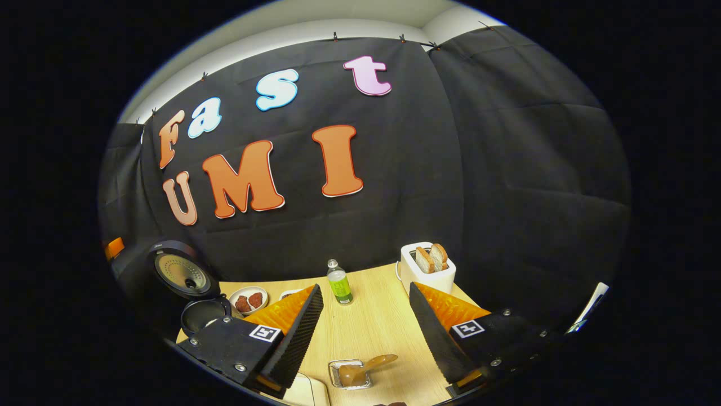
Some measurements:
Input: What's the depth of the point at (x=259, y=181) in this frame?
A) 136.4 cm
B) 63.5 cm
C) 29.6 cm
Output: B
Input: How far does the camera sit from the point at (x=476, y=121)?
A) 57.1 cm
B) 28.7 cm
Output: A
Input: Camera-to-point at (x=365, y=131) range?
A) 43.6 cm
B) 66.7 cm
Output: B
